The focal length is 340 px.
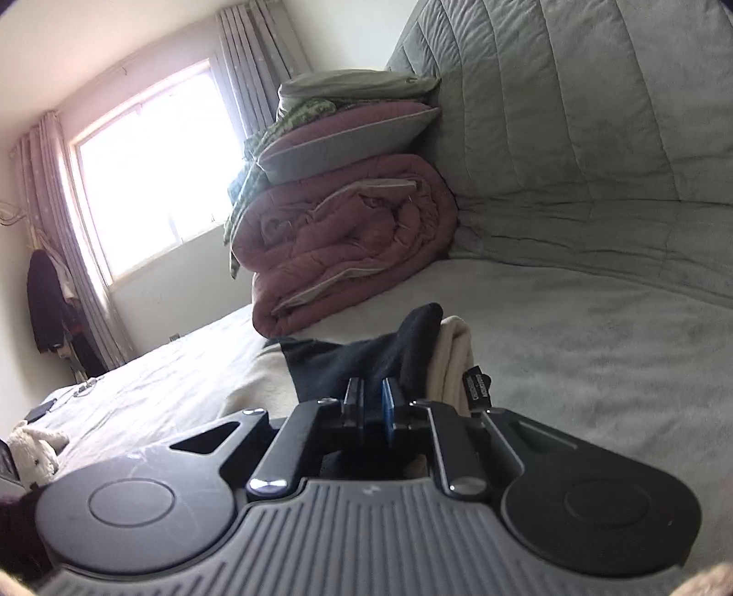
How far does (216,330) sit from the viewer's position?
1.100m

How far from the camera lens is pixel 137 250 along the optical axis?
2.261 metres

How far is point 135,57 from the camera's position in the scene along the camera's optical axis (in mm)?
1747

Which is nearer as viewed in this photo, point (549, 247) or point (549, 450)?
point (549, 450)

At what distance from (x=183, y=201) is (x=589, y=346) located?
2.739 metres

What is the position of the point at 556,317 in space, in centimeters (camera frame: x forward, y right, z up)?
(28.7, 17.8, -1.3)

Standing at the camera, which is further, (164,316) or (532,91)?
(164,316)

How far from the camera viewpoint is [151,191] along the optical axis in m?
2.208

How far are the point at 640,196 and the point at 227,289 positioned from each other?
2.436 m

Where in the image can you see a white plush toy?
(34, 454)

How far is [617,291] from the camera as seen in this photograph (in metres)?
0.263

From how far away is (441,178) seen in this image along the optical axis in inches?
29.70

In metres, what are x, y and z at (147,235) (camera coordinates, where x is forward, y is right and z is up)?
(2.263, -1.762, 0.546)

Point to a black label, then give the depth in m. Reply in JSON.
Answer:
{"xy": [477, 389], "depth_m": 0.149}

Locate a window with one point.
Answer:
(151,174)

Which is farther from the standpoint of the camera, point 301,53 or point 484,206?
point 301,53

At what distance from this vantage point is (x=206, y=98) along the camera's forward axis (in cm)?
215.5

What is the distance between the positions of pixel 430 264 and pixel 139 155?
269.0 cm

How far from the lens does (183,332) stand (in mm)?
2293

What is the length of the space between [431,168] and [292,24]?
2.372 metres

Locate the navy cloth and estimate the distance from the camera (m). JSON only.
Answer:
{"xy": [366, 357], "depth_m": 0.175}
